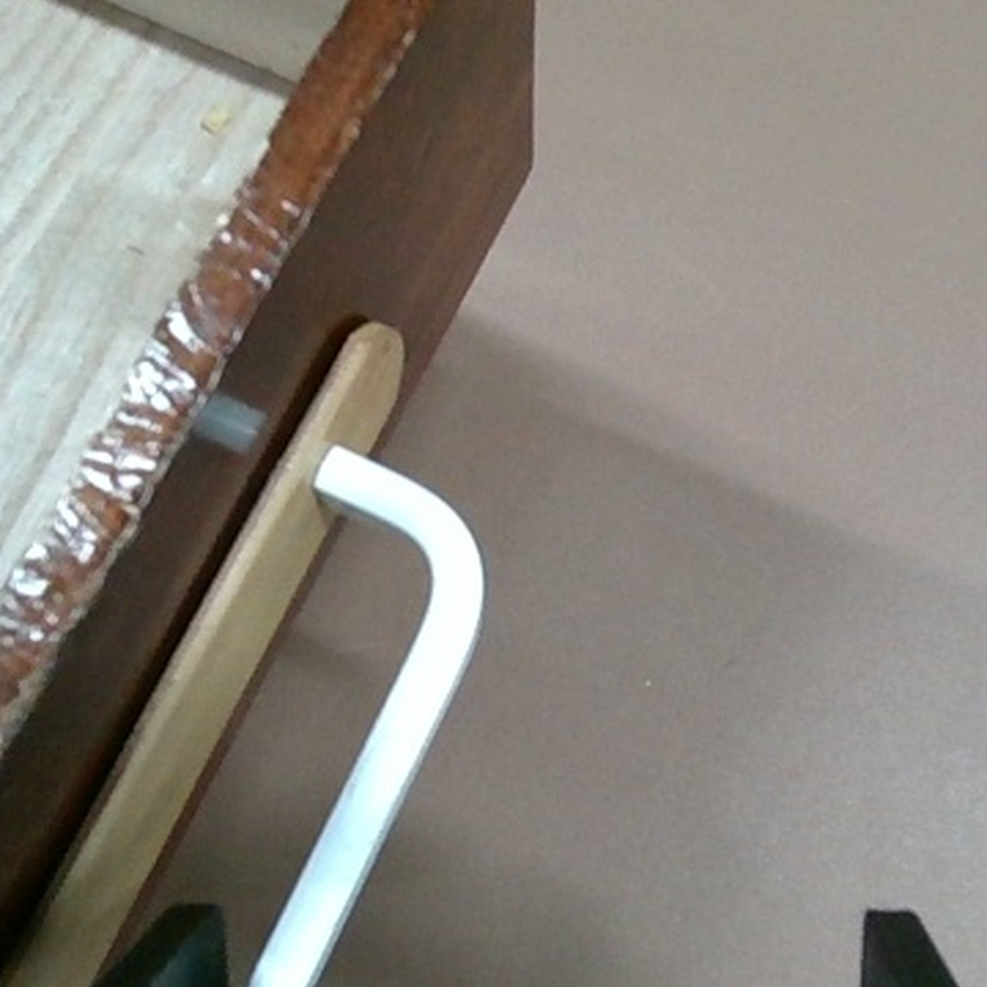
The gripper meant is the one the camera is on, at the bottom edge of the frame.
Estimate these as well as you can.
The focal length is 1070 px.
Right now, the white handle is 8 centimeters from the gripper tips.
